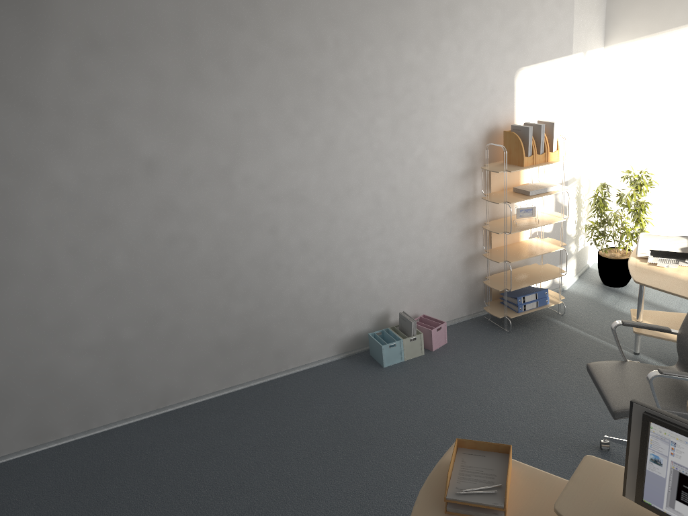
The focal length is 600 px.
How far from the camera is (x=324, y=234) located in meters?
4.53

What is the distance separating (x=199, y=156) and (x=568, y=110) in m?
3.16

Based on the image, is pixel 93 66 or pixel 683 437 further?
pixel 93 66

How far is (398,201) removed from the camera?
4.71 meters

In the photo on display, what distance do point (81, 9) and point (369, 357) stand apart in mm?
3170

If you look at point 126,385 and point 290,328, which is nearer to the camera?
point 126,385

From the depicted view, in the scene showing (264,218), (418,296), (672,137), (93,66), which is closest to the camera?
(93,66)

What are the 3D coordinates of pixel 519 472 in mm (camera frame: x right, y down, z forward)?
(714, 876, 2430)

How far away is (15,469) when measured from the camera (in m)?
3.93

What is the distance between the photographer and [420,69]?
4.46 meters

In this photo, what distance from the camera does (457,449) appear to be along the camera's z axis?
8.16 ft

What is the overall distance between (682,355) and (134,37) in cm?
371

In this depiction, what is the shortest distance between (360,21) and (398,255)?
181 cm

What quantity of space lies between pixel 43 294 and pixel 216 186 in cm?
131

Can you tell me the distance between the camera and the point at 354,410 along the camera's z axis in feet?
13.8

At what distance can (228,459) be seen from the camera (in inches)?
151

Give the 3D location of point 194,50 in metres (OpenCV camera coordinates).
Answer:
(-0.95, -1.32, 3.79)

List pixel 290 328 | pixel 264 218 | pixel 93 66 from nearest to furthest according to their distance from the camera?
pixel 93 66, pixel 264 218, pixel 290 328

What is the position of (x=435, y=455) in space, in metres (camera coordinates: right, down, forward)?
(0.56, 1.22, 3.67)

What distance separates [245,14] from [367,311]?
2.41 meters

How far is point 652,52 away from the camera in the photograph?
5307 millimetres

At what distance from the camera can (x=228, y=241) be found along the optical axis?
4.24 metres

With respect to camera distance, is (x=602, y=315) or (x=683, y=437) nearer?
(x=683, y=437)
